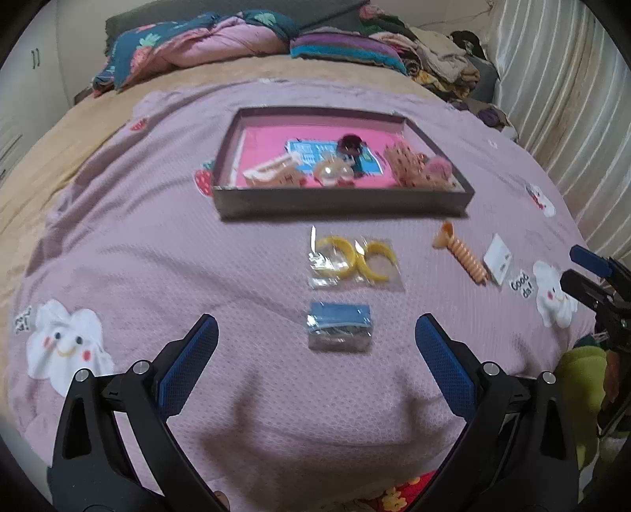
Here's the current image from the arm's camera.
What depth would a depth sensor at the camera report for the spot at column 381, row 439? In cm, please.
12.7 cm.
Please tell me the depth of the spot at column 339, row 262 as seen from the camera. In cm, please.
20.5 cm.
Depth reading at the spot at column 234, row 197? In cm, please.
21.4 cm.
